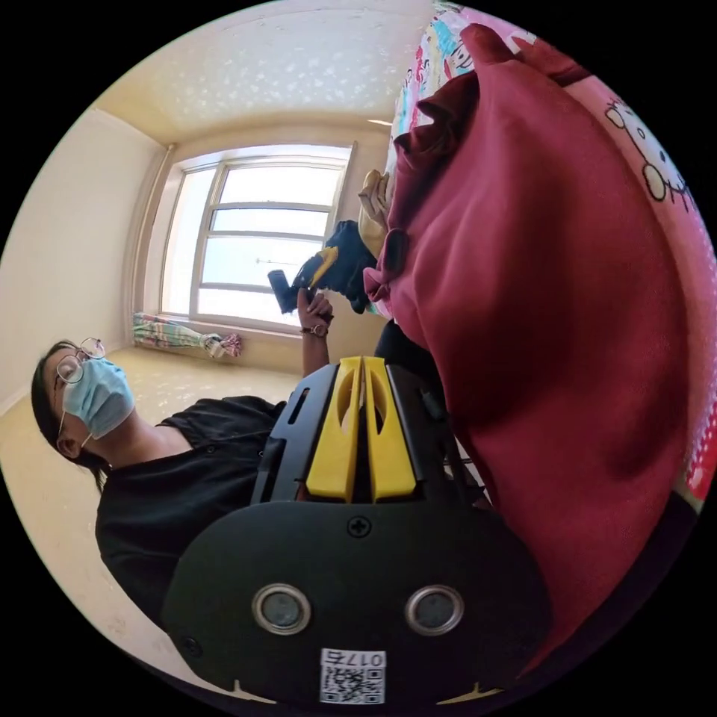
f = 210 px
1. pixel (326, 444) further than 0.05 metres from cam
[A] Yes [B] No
A
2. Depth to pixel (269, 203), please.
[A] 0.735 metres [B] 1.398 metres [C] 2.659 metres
B
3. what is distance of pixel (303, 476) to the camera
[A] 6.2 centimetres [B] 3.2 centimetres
A
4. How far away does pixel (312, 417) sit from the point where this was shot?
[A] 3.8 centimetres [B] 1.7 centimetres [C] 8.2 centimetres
C
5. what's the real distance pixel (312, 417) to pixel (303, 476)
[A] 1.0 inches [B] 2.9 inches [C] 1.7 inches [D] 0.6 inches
A
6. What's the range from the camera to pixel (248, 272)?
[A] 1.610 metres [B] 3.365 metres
A
